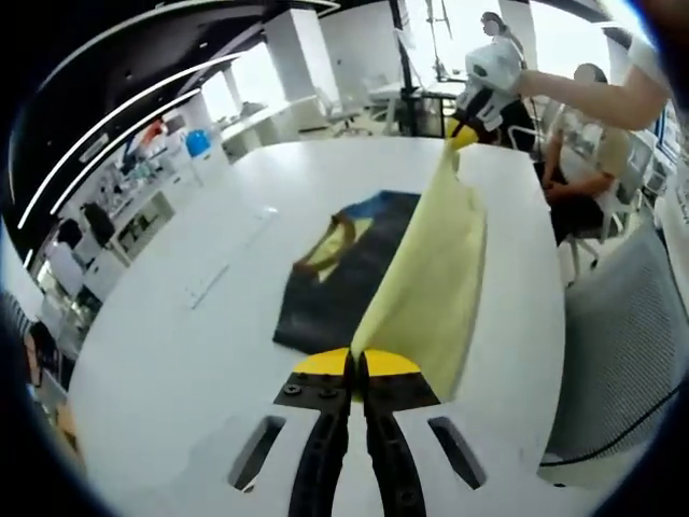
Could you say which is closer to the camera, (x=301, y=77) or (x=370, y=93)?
(x=370, y=93)

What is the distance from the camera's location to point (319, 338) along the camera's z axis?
0.26 metres

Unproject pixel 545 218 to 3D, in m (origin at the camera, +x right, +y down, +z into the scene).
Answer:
(0.355, -0.067, 0.312)

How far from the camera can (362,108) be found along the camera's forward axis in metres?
2.93

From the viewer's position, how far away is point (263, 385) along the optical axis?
23.5 centimetres

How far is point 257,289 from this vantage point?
13.71 inches

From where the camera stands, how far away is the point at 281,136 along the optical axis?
262.6 cm

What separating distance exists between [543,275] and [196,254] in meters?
0.70

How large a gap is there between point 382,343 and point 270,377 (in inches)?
7.61

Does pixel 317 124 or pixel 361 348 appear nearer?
pixel 361 348

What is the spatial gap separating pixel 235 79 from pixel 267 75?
1103 mm

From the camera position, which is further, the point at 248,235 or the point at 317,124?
the point at 317,124

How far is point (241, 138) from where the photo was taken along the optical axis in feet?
8.96

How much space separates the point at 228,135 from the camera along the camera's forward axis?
2.23 m

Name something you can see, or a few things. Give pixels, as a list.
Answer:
- yellow garment (431, 274)

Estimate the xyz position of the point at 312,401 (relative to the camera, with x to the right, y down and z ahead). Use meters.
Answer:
(-0.014, 0.051, 0.067)

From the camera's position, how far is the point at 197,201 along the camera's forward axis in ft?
2.42

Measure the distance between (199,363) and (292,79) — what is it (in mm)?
4541
